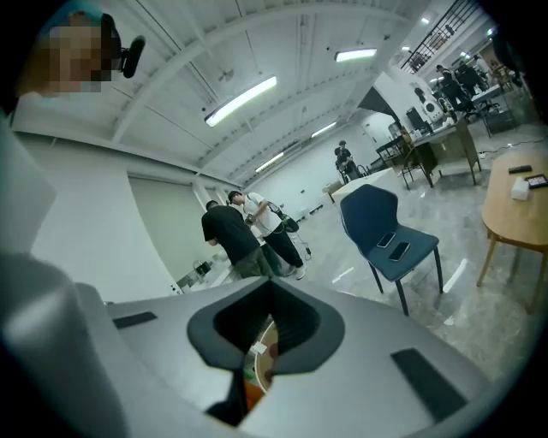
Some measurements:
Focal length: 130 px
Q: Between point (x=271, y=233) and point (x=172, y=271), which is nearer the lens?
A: point (x=172, y=271)
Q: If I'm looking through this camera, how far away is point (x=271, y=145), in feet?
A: 13 ft
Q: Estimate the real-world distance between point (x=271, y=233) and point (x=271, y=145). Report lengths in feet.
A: 11 ft
